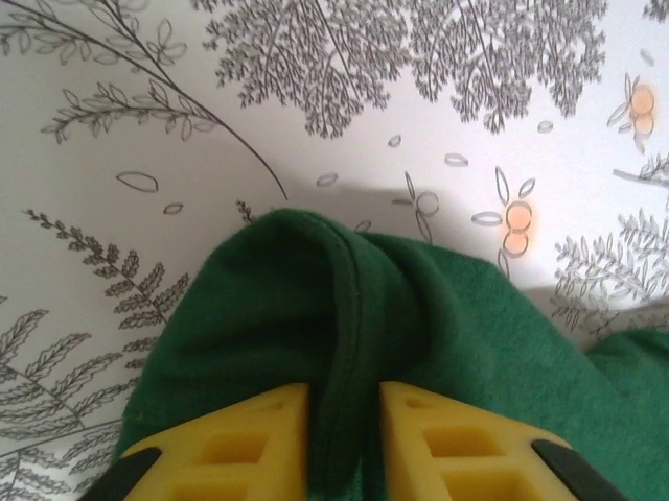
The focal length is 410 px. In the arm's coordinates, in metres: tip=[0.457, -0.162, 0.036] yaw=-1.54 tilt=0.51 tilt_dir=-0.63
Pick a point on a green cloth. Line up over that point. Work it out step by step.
Green cloth: at (324, 305)
Spot straight below the gripper: (345, 399)
Offset right in the image: about -0.003 m
Offset up in the image: about 0.022 m
Image right, in the arm's axes = (cos(yaw), sin(yaw)) = (cos(-1.54), sin(-1.54)) = (0.031, -1.000)
Image up, in the arm's axes = (-sin(yaw), cos(yaw)) = (1.000, 0.031)
Move = offset right * image right + offset up * image up = -0.003 * (0.031, -1.000) + 0.022 * (1.000, 0.031) = (0.022, 0.004) m
Target = tip + move = (0.457, -0.162) + (0.022, 0.004) = (0.479, -0.158) m
Length of the move = sqrt(0.022^2 + 0.004^2) = 0.022 m
Lined up to begin with (within 0.02 m)? 0.022 >= 0.02, so no
